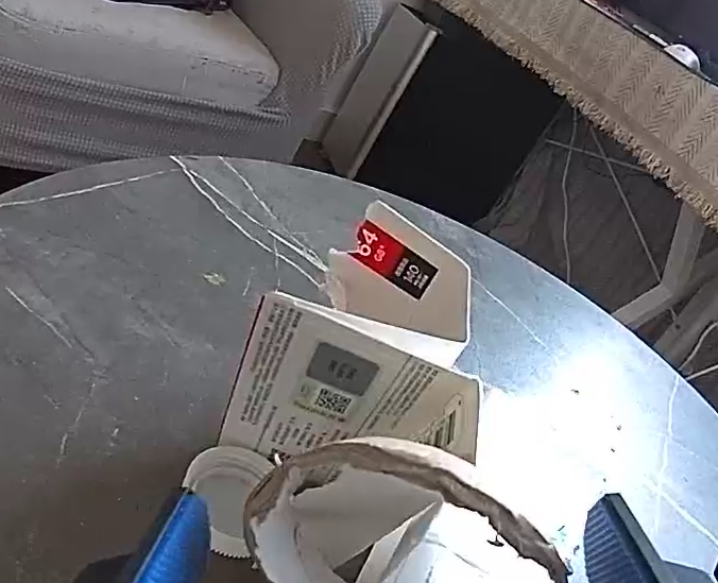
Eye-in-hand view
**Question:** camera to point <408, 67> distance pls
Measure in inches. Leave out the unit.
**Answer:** 58.1

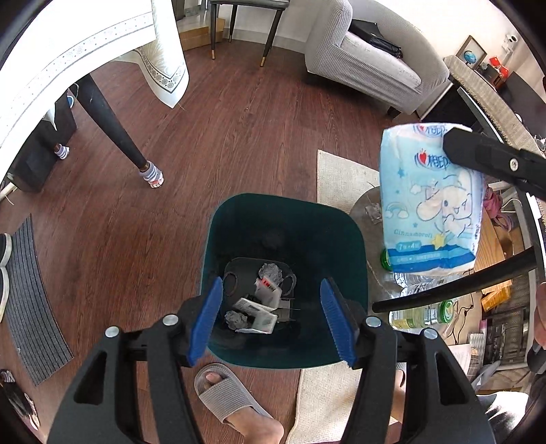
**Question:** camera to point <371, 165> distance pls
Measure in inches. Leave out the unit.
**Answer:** 30.8

